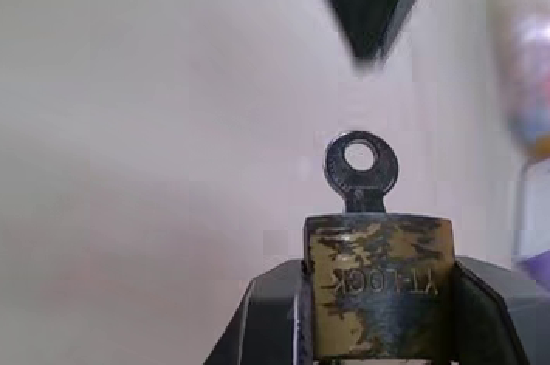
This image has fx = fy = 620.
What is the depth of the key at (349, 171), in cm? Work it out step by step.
Actual size ~ 1.2 cm
Endpoints: (324, 171), (397, 171)
Size in pixels = 397 - 324 = 73 px
Depth = focal length * actual size / size in pixels = 620 * 1.2 / 73 = 10.2 cm
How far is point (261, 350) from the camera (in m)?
0.072
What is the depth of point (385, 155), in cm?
10.3
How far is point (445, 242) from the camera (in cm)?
9.5
